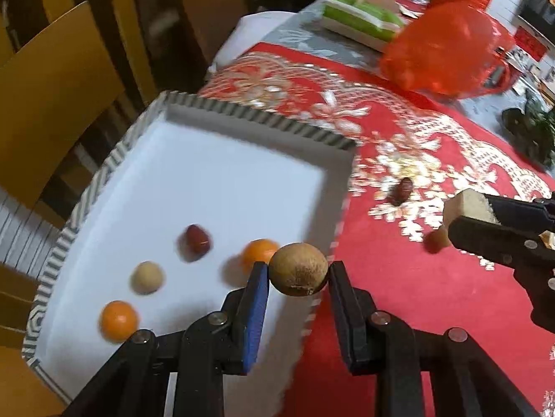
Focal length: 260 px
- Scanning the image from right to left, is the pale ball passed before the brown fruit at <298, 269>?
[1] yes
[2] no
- 2
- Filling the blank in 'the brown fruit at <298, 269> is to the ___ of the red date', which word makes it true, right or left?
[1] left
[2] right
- 2
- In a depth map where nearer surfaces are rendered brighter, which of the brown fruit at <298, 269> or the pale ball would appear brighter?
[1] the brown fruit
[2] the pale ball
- 1
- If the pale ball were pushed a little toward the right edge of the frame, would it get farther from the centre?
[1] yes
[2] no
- 2
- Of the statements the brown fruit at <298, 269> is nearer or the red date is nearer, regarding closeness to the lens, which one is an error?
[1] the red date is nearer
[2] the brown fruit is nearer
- 1
